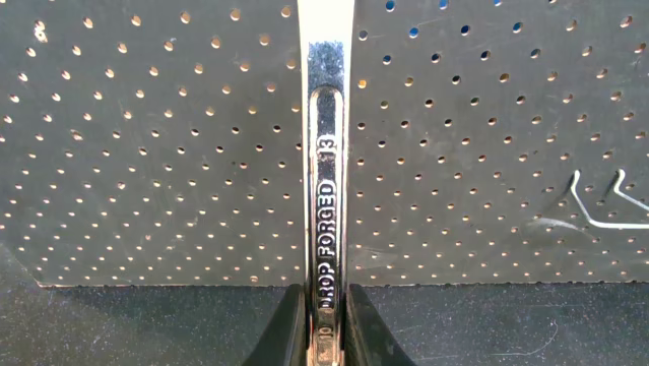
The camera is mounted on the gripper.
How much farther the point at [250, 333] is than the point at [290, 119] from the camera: 69 mm.
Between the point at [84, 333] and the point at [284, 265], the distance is 180 mm.
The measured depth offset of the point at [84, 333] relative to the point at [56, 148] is 59 mm.
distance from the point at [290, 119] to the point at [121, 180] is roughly 132 mm
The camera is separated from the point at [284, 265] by 279 mm.
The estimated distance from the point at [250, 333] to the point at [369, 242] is 124 mm.
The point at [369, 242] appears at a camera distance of 261 mm.
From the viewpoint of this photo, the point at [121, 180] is 228 mm away.
